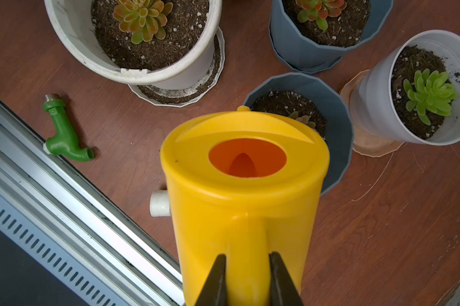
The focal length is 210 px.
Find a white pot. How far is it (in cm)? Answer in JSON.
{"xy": [373, 110], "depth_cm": 28.2}
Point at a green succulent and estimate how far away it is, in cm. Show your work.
Location: (435, 94)
Opposite edges: (417, 70), (438, 114)
Size in the image = sqrt((438 - 417)^2 + (114 - 70)^2) = 49 px
Physical size: about 5.9 cm
Distance from the camera = focal length * physical size / size in the image = 210 * 5.9 / 49 = 25.3 cm
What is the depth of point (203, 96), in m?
0.355
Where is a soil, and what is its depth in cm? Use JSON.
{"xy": [345, 27], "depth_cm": 27.4}
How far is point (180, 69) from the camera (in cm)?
21.4
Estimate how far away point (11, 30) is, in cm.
32.8
